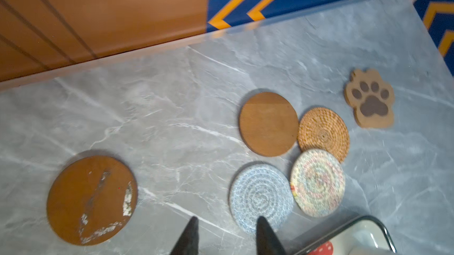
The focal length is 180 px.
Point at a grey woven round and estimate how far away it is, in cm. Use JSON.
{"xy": [260, 194], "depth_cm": 29.1}
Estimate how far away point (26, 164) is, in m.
0.248
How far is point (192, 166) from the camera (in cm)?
28.5
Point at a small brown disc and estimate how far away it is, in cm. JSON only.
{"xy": [323, 132], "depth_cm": 33.5}
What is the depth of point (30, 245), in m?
0.233
